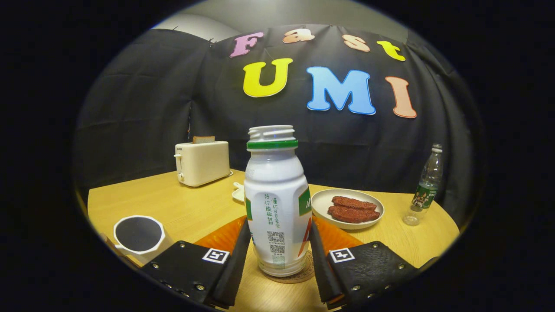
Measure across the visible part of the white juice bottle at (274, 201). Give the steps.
Real size: about 4.7 cm
Edges: (245, 205), (310, 197)
Size in the image = sqrt((310 - 245)^2 + (205 - 197)^2) = 65 px
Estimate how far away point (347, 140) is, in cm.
58.0
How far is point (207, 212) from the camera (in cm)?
29.1
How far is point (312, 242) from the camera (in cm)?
9.6
